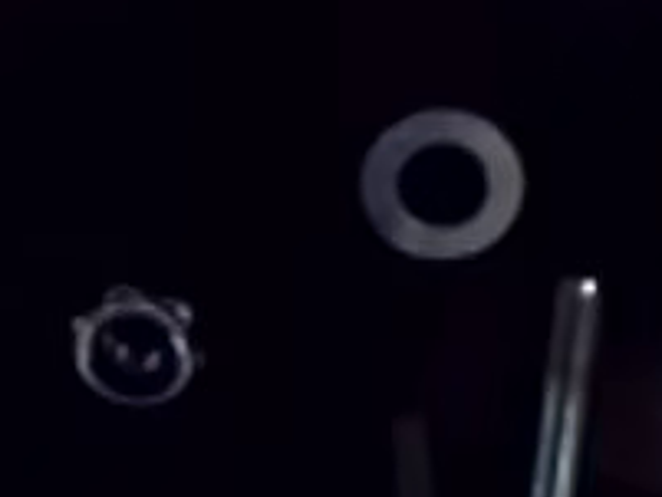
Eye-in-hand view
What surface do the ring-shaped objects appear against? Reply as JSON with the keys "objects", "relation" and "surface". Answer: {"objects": ["flat grey ring", "smaller bumpy ring"], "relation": "against", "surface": "very dark, nearly black background"}
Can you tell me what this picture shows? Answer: A flat grey ring that looks like a washer and a smaller, bumpy ring-shaped object appear against a very dark background, with a shiny rod-like piece reaching up from the bottom right.
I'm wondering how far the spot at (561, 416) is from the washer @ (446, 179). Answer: About 42 millimetres.
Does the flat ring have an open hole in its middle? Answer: Yes, it does.
